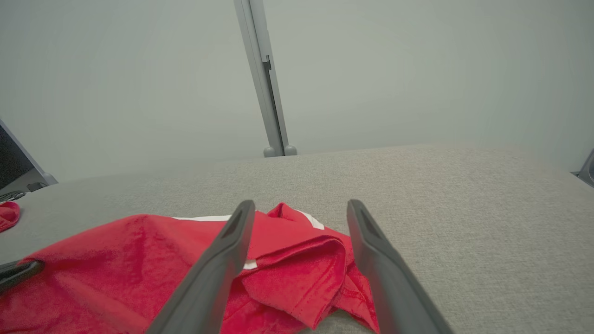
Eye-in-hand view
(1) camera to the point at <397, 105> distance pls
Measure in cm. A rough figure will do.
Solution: 64 centimeters
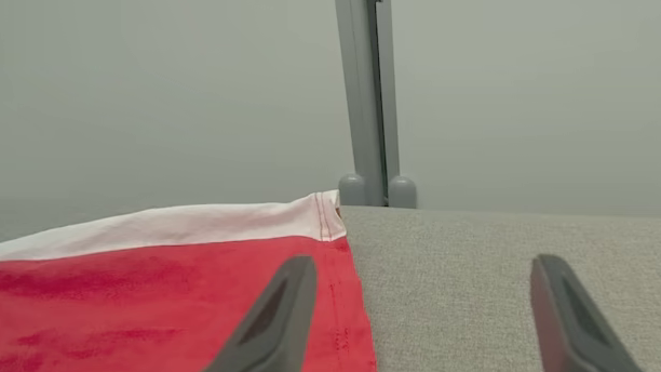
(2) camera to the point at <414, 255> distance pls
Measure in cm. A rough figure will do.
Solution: 35 centimeters
